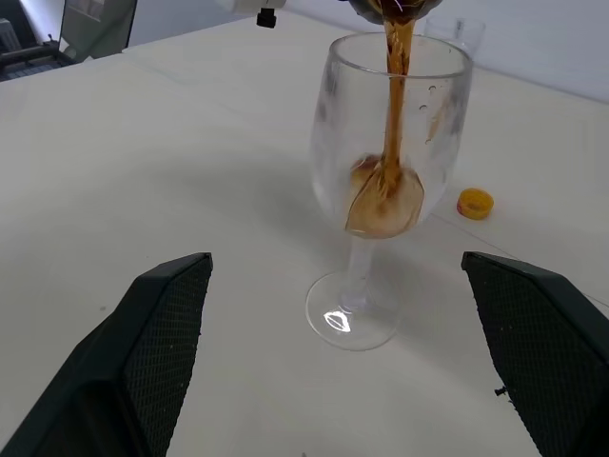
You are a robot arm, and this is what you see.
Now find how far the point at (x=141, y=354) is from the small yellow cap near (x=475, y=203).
Close to 0.341 metres.
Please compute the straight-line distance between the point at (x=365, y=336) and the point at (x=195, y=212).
~0.186 metres
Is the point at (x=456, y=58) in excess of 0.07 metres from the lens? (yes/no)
Yes.
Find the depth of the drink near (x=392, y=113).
Approximately 0.142 metres.
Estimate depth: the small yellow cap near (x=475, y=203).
Estimated at 0.343 metres.
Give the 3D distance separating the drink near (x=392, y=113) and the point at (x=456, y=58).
Close to 0.044 metres.
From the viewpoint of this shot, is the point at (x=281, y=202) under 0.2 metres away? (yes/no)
No.
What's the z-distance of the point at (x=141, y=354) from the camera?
It's 0.062 metres away.
